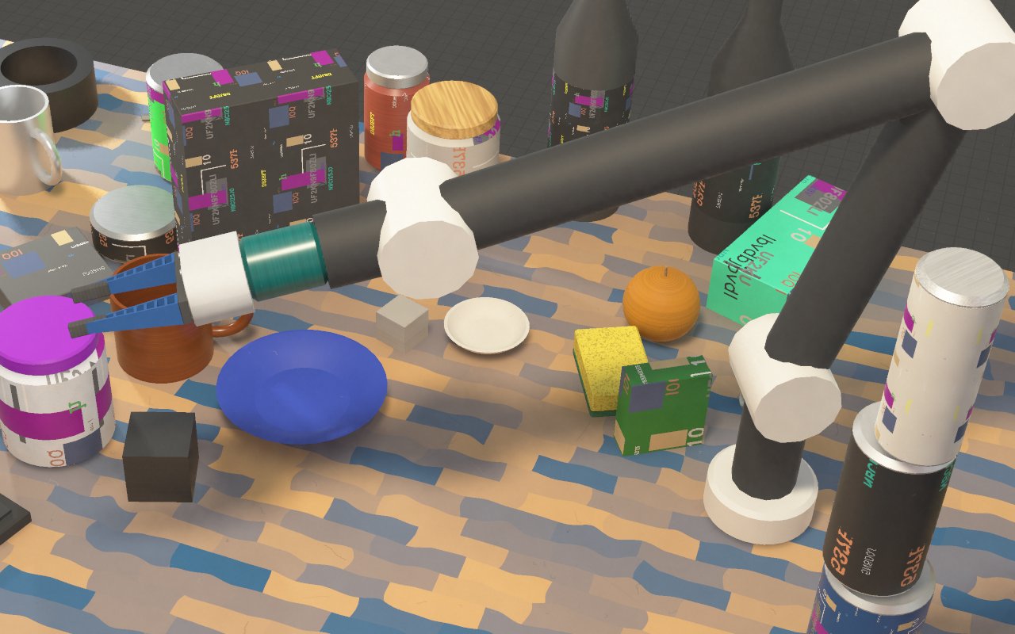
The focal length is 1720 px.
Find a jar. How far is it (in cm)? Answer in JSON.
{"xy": [52, 383], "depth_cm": 131.8}
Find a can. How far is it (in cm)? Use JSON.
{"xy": [134, 223], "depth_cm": 157.4}
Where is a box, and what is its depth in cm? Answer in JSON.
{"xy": [51, 268], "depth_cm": 153.6}
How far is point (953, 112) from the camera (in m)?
1.113
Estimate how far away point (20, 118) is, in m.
1.672
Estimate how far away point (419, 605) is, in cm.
129.0
